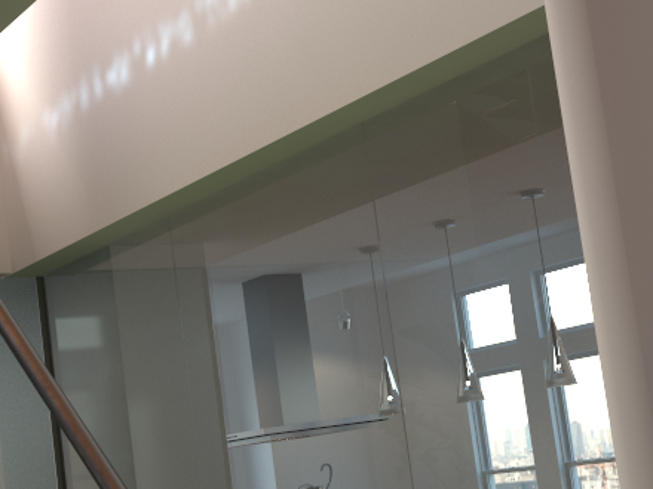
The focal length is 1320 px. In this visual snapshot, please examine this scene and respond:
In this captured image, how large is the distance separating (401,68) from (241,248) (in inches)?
45.8

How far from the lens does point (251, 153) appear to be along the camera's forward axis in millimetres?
3881

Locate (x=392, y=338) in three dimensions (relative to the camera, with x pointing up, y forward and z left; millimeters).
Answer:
(-256, 3568, -180)

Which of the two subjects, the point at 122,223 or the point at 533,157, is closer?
the point at 533,157

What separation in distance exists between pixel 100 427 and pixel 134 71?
4.79 feet

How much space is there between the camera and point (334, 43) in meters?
3.51

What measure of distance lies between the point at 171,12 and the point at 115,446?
1.72 m

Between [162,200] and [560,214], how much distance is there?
1755 mm

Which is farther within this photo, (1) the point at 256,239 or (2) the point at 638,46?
(1) the point at 256,239

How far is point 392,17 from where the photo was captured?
10.8ft

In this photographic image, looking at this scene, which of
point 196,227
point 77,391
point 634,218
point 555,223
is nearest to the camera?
point 634,218

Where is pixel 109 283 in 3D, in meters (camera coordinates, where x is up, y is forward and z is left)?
(-0.15, 5.06, 0.81)

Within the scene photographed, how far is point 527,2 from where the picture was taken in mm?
2875

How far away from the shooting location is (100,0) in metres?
4.71

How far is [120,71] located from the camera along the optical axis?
4.58 meters

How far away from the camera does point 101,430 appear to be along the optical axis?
16.9ft

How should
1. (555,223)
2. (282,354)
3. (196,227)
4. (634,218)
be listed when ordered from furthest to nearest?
(196,227) → (282,354) → (555,223) → (634,218)

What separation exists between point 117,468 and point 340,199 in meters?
1.80

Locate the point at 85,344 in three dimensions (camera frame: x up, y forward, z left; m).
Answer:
(-0.39, 5.26, 0.93)

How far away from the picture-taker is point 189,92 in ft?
13.7

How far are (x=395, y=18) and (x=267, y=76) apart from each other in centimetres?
62

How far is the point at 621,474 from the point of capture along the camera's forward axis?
1.59m

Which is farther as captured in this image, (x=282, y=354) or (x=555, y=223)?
(x=282, y=354)
